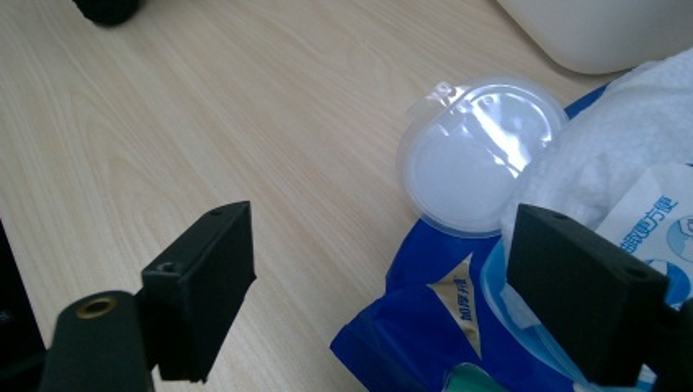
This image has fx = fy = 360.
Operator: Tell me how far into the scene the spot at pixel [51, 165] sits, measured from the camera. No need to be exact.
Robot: 23 cm
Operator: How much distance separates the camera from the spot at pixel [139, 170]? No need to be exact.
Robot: 22 cm
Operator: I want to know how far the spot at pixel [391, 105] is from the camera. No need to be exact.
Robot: 24 cm
